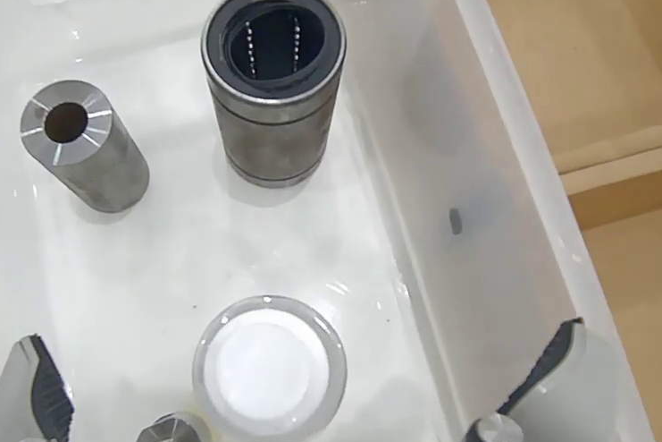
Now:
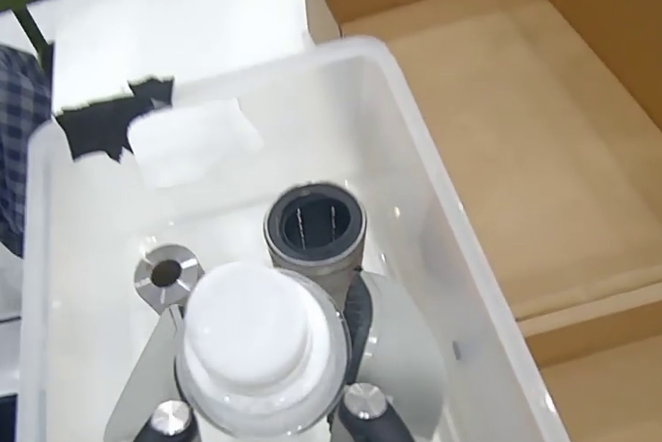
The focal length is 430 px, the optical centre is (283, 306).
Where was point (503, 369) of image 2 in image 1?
[531, 239]
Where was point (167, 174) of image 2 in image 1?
out of view
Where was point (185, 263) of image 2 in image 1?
[94, 113]
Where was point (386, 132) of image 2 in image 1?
out of view
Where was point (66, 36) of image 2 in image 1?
out of view
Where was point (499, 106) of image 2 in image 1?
out of view
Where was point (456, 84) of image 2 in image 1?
out of view
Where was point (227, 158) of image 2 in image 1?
out of view
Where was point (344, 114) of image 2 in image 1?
out of view
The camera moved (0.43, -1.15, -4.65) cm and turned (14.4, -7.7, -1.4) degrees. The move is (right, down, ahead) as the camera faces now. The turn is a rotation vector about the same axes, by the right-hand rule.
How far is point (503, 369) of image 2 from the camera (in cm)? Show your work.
Same point in image 1: (531, 239)
Lens distortion: too large to triangulate
Depth by eye ~ 15.4 cm
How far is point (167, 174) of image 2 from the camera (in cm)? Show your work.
Same point in image 1: out of view, so can't triangulate
Depth by eye ~ 26.9 cm
